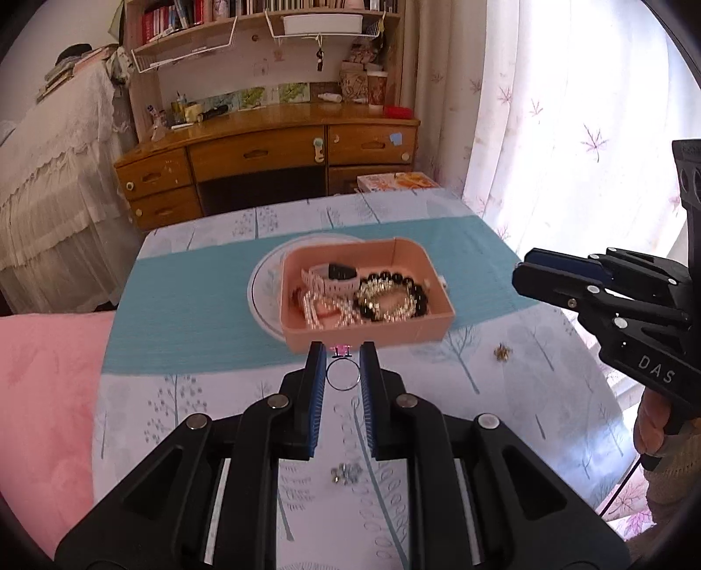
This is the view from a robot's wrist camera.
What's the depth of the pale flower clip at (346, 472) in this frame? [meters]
The camera is 0.188 meters from the pale flower clip at (346, 472).

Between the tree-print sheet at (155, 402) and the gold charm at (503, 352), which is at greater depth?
The gold charm lies farther out.

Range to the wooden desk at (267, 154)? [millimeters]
Looks like 827 millimeters.

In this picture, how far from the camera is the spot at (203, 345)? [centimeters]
Depth: 27.6 centimeters.

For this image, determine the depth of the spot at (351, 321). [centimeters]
The depth is 29.5 centimeters.

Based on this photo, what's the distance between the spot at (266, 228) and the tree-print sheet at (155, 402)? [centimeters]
They're about 32.0 centimeters apart.

